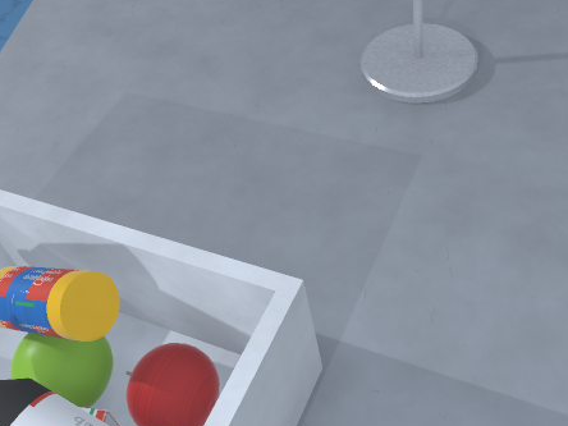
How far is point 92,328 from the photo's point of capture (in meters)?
0.473

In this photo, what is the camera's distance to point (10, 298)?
493mm

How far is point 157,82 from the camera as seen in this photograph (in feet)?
2.672

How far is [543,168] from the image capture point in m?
0.647

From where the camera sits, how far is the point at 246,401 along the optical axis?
42.0 cm

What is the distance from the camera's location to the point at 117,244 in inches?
20.08

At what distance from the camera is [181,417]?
0.487 m
